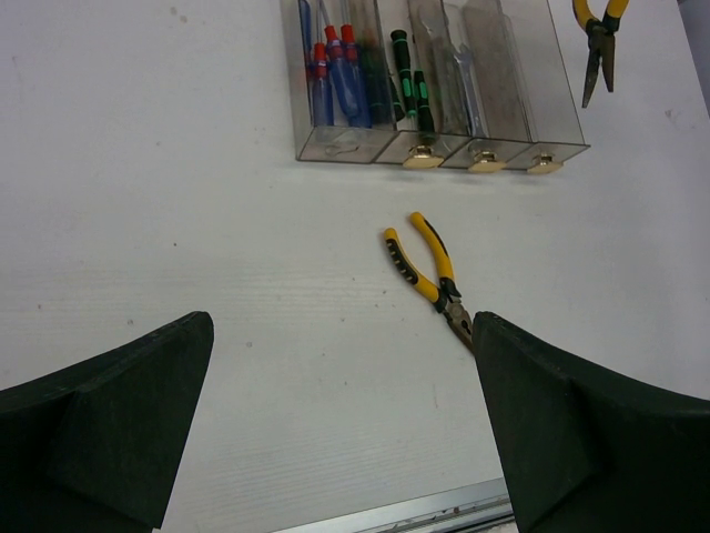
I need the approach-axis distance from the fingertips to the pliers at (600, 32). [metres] 0.331 metres.
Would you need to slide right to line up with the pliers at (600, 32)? Yes.
